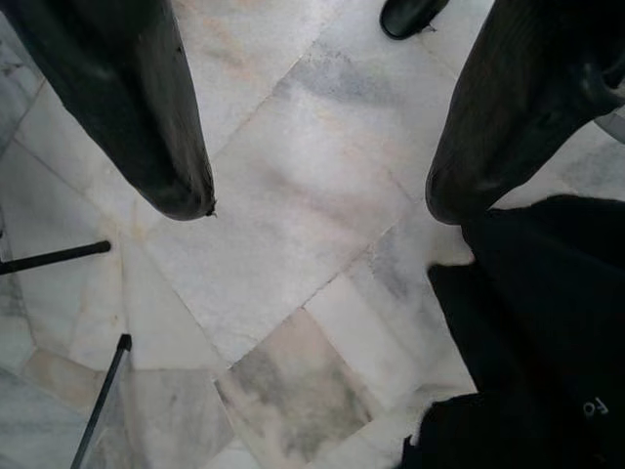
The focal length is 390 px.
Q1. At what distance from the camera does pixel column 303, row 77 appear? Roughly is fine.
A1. Approx. 65 cm

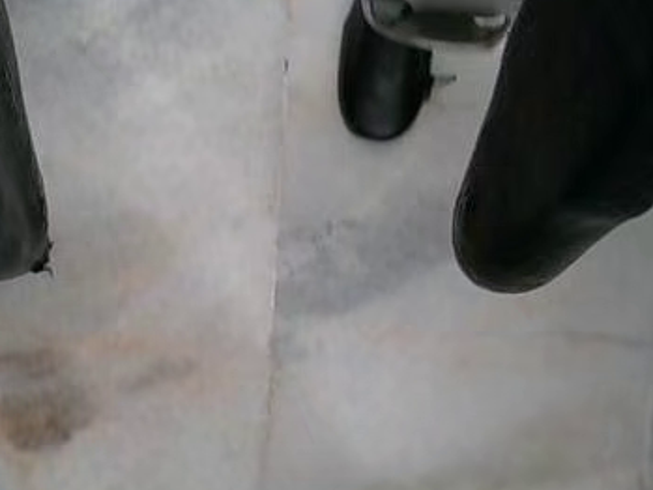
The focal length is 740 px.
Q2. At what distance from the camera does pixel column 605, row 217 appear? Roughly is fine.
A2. Approx. 9 cm

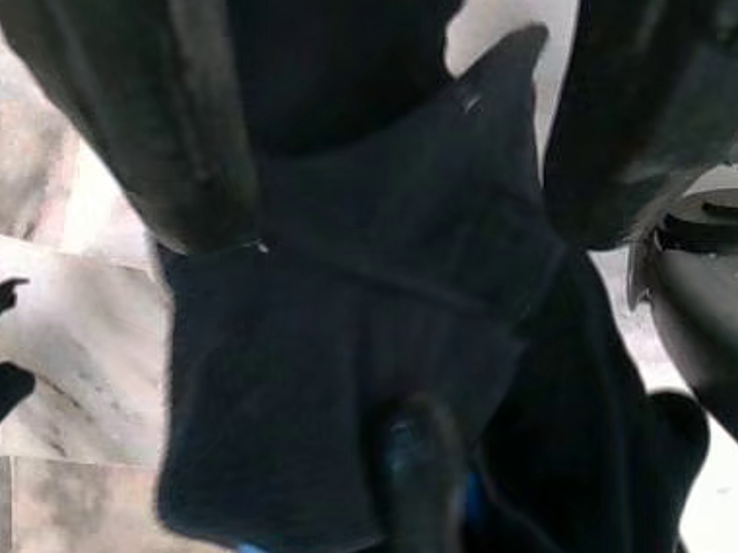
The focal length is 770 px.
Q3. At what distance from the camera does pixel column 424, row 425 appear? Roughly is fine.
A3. Approx. 14 cm

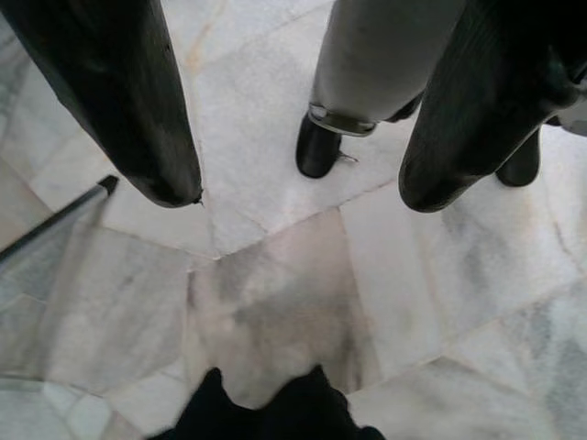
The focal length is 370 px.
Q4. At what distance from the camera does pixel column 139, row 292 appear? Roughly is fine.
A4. Approx. 67 cm

